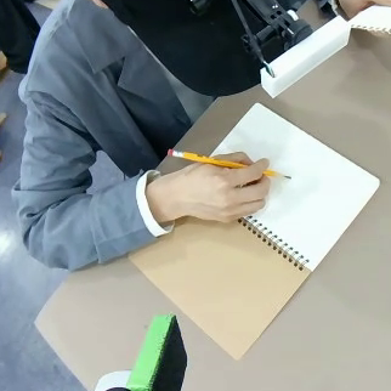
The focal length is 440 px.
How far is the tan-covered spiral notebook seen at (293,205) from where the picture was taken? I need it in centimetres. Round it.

Roughly 54 centimetres

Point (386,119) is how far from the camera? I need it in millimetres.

Roughly 536 millimetres

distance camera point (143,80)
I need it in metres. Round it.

Roughly 0.61 metres

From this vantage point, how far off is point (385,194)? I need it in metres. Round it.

Roughly 0.51 metres

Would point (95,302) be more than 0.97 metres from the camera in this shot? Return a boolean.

False

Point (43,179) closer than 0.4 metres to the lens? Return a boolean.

False

